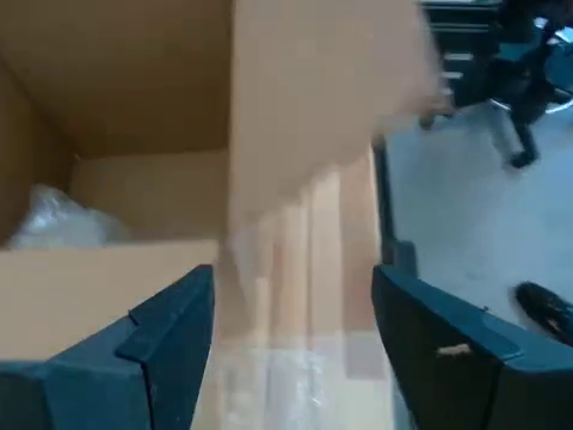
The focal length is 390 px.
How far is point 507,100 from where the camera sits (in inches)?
56.17

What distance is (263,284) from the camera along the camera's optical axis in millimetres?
478

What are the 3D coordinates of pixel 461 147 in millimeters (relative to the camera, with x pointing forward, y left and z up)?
(1537, -673, 260)

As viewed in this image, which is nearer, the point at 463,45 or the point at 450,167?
the point at 463,45

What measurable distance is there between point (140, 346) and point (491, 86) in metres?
1.633

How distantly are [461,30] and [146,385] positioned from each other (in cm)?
75.0

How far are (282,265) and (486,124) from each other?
142.0 cm

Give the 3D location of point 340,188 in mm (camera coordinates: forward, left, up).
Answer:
(543, -74, 37)

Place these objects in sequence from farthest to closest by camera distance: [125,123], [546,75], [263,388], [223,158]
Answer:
[546,75]
[223,158]
[125,123]
[263,388]

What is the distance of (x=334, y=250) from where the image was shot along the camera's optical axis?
1.648ft

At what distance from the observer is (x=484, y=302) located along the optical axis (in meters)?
1.269

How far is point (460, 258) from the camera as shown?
52.46 inches

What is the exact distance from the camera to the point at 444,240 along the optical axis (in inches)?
53.52

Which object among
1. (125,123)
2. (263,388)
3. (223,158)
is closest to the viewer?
(263,388)

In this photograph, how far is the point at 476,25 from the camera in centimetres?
66.0

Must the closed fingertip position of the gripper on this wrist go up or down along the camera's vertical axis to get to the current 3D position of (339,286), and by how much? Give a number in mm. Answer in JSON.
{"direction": "down", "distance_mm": 68}

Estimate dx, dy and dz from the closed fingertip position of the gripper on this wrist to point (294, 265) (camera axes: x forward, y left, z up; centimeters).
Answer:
(38.0, -0.6, -4.4)

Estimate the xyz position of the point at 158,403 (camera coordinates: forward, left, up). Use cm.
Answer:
(6.2, 2.1, -3.1)

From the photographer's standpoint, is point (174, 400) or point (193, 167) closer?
point (174, 400)

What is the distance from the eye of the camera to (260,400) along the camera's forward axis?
42.0 cm

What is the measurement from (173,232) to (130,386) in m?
0.468

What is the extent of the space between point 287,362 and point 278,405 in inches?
1.80

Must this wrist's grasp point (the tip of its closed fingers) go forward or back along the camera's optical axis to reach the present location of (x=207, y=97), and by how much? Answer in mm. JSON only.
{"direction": "forward", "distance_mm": 350}

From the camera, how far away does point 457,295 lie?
1.278 meters

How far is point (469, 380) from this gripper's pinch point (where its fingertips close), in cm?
5.1

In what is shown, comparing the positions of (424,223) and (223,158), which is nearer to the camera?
(223,158)
